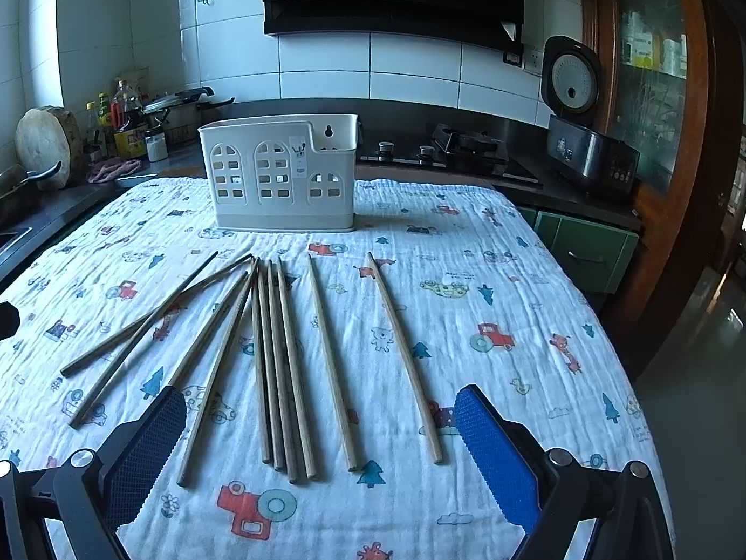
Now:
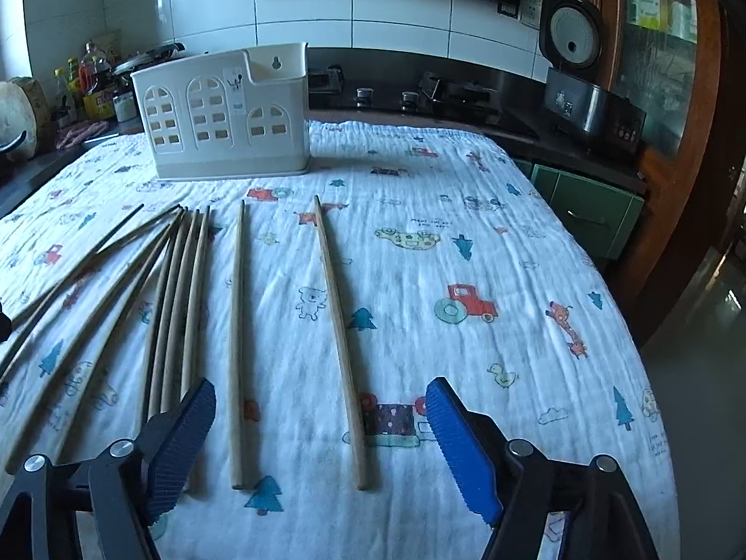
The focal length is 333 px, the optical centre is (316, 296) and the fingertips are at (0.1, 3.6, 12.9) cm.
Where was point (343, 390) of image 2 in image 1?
[416, 399]
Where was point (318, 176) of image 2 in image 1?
[365, 234]
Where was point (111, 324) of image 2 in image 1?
[217, 355]
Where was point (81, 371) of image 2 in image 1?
[191, 394]
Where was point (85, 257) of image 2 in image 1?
[171, 296]
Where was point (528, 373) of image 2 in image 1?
[539, 384]
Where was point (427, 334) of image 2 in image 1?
[467, 360]
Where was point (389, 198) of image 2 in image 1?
[426, 254]
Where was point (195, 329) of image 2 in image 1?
[296, 359]
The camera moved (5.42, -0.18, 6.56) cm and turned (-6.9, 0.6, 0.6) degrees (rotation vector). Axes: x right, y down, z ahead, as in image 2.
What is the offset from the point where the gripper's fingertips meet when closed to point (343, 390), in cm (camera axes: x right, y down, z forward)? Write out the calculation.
Match in image 1: (416, 399)
Lens distortion: too large to triangulate
Depth by eye ≈ 15.9 cm
Right of the camera = (x − centre x) × depth ÷ focal length = (343 − 316) × 15.9 ÷ 333 = 1.3 cm
Down from the camera = (y − centre y) × depth ÷ focal length = (390 − 296) × 15.9 ÷ 333 = 4.5 cm
From the fingertips = (right, down, depth) − fingertips = (1.3, 4.5, 15.9) − (0.1, 3.6, 12.9) = (1.2, 0.9, 3.0) cm
Between the fingers? no
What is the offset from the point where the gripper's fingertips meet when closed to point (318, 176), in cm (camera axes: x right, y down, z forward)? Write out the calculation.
Match in image 1: (365, 234)
Lens distortion: small
With the camera's turn undone = (365, 234) rotated by (6.9, -0.6, -0.6) degrees = (362, 191)
Disparity in x = 362 − 318 = 44 px
Pixels from centre = 362 − 316 = 46 px
Depth = (focal length × move right − pixels from centre × move ahead) ÷ disparity = (333 × 5.42 − 46 × 6.56) ÷ 44 = (1804.86 − 301.76) ÷ 44 = 1503.1 ÷ 44 = 34.2 cm
Right of the camera ≈ 0.2 cm
Down from the camera ≈ -12.8 cm
From the fingertips = (right, down, depth) − fingertips = (0.2, -12.8, 34.2) − (0.1, 3.6, 12.9) = (0.1, -16.4, 21.3) cm
Between the fingers? no
